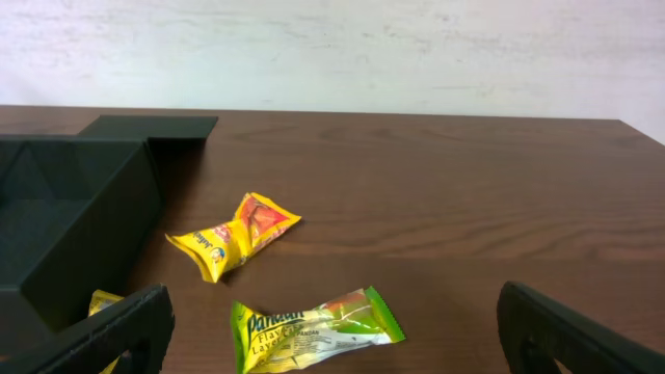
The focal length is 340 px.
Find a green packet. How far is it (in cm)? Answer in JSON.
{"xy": [289, 341], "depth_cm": 23.2}
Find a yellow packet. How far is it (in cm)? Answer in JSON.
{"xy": [220, 245], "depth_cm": 28.9}
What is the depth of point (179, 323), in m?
0.263
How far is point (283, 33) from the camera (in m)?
0.547
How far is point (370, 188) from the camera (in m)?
0.418
